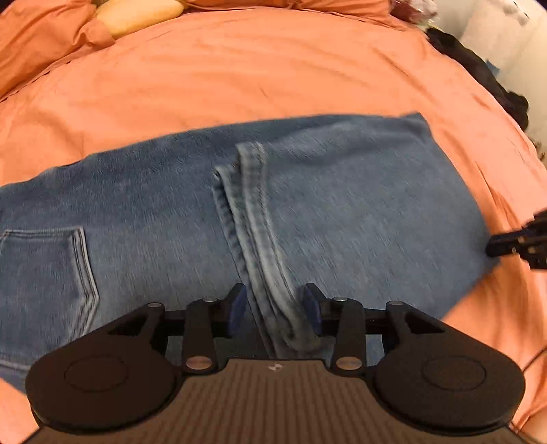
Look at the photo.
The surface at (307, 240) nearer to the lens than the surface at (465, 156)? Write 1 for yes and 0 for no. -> 1
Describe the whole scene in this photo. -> A dark blue pair of trousers lies partly folded on an orange cloth. Two black gripper fingers with rounded pads reach in from the bottom edge. More dark mechanical parts show at the right side.
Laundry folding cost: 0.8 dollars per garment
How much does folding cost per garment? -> 0.8 dollars
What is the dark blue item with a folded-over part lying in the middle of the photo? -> A pair of folded trousers
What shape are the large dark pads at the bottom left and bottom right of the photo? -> Rounded
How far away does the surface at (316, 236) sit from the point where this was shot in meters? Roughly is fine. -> 0.18 m
